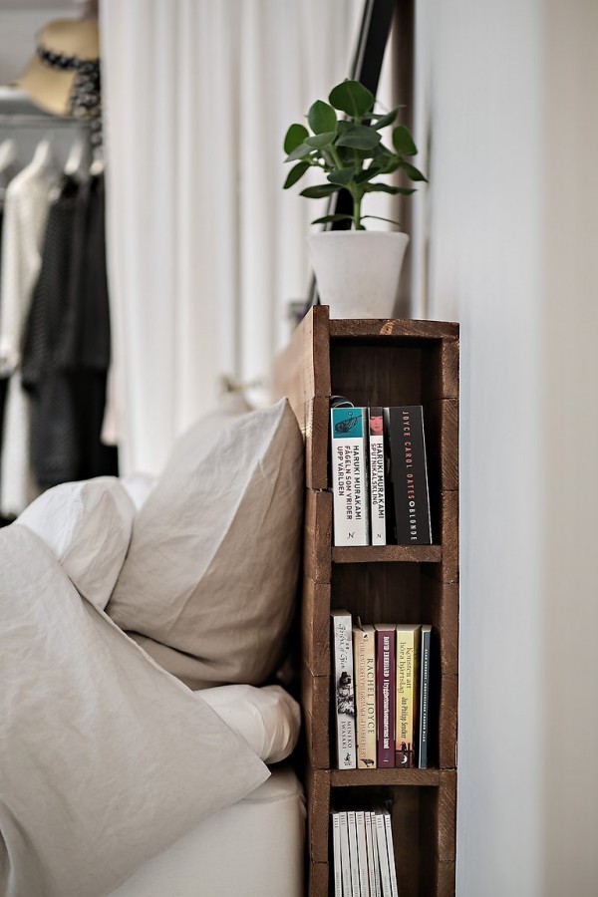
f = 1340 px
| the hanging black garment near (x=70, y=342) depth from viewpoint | 3.4 m |
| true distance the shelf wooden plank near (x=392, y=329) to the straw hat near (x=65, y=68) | 2.2 m |
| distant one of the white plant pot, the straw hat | the straw hat |
